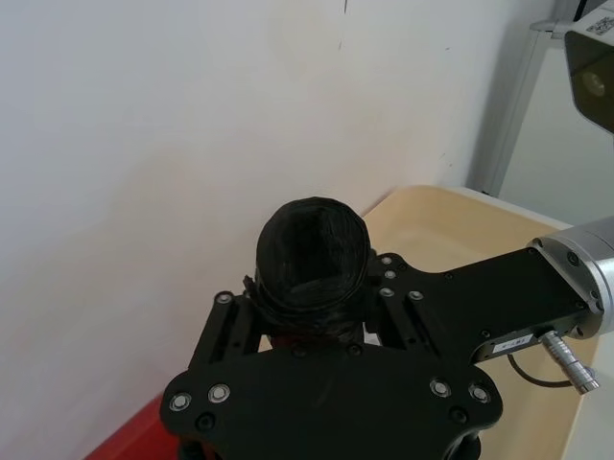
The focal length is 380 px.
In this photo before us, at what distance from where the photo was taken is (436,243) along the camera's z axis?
20.49 inches

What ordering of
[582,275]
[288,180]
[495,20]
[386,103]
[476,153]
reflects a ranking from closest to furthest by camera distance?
[582,275]
[288,180]
[386,103]
[495,20]
[476,153]

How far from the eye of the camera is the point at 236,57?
0.24 meters

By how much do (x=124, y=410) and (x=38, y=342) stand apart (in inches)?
3.96

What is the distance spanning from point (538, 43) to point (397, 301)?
2.042 ft

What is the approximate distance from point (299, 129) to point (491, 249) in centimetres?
31.5

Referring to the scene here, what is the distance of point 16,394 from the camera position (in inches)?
8.23

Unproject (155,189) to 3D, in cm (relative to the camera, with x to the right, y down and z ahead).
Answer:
(-9.3, -2.6, 23.4)

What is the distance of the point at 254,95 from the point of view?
0.867ft

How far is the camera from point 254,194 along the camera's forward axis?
305 millimetres

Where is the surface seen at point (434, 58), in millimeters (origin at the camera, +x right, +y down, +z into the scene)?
(153, -206, 447)

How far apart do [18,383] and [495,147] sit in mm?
757

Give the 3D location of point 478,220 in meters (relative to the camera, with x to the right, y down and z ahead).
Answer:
(0.218, -0.013, 0.477)

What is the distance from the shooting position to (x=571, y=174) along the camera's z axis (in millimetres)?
635

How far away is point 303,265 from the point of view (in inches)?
5.71

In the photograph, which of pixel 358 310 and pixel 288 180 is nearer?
pixel 358 310

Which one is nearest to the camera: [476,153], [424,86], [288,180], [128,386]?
[128,386]

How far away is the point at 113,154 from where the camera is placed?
205mm

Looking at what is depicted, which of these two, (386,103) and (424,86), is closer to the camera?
(386,103)

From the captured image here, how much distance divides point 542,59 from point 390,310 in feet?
2.06

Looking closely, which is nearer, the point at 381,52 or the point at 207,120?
the point at 207,120

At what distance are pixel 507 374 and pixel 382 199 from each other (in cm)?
24.1

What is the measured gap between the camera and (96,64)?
0.18 meters
